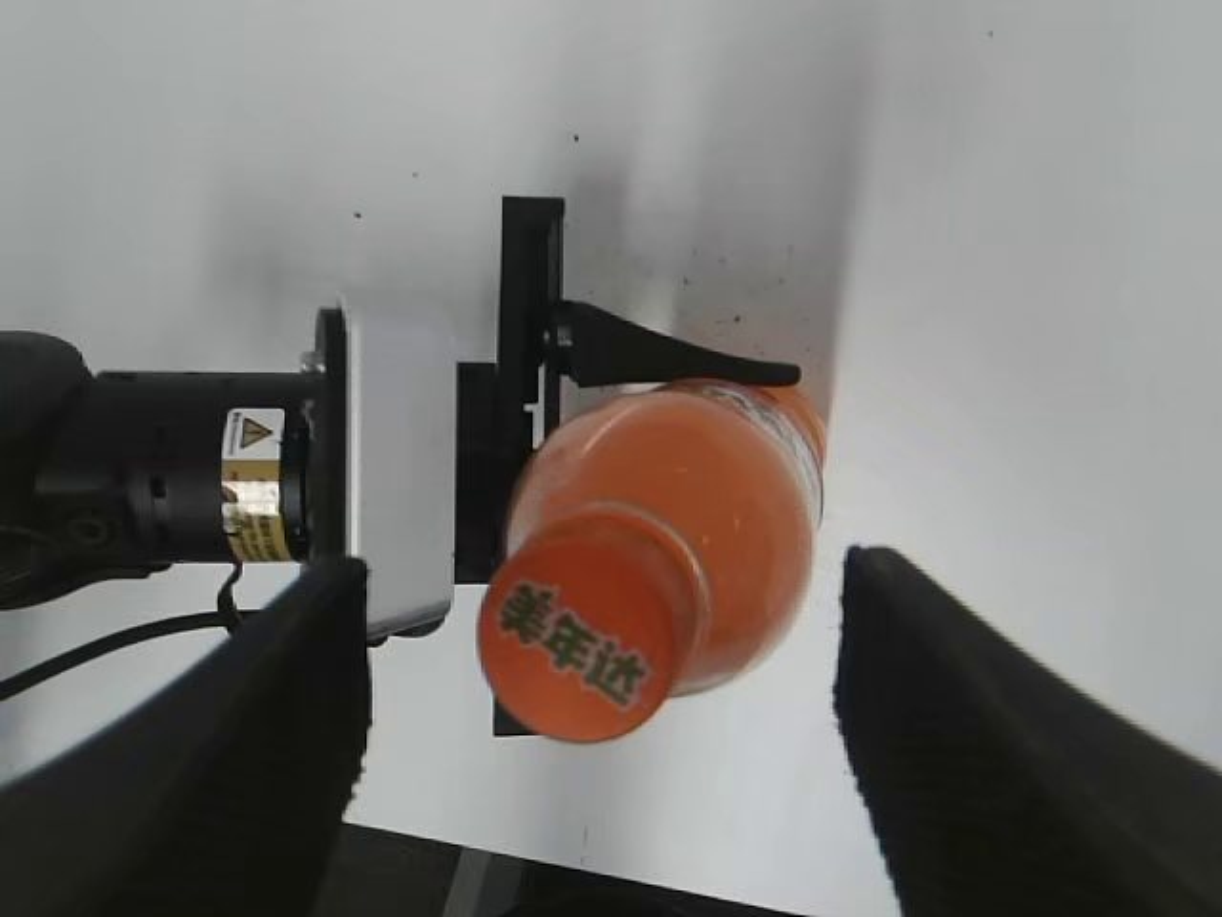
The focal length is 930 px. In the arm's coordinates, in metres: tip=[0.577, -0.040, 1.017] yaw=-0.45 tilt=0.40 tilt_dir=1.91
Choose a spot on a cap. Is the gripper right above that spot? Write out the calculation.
Cap: at (579, 646)
Where the gripper would land: (612, 613)
Error right in the picture ≈ -0.004 m
Error up in the picture ≈ -0.004 m
Picture right, in the arm's axes = (cos(yaw), sin(yaw)) = (cos(-0.45), sin(-0.45)) = (0.900, -0.435)
Picture up, in the arm's axes = (-sin(yaw), cos(yaw)) = (0.435, 0.900)
Move = error right × picture right + error up × picture up = -0.004 × (0.900, -0.435) + (-0.004) × (0.435, 0.900) = (-0.005, -0.002) m
Goal = tip + move = (0.577, -0.040) + (-0.005, -0.002) = (0.572, -0.042) m
Distance to move = √((-0.005)² + (-0.002)²) = 0.005 m
Lined up (within 0.02 m)? 0.005 < 0.02, so yes
